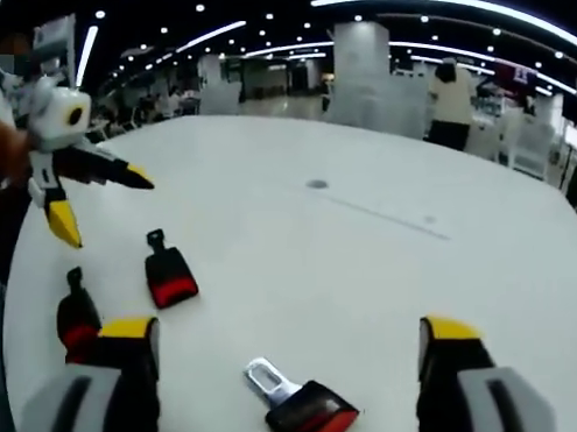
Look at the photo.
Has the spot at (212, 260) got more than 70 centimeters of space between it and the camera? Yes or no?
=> No
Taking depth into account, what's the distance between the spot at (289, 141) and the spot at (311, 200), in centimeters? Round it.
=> Looks like 40 centimeters.
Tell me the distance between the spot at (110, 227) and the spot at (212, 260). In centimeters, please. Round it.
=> Approximately 23 centimeters.
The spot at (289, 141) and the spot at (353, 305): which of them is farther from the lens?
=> That's the spot at (289, 141).
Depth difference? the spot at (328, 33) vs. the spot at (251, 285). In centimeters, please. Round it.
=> 422 centimeters, approximately.
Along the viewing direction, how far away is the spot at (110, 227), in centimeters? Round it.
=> Roughly 35 centimeters from the viewpoint.
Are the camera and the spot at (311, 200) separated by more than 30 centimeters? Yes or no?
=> Yes
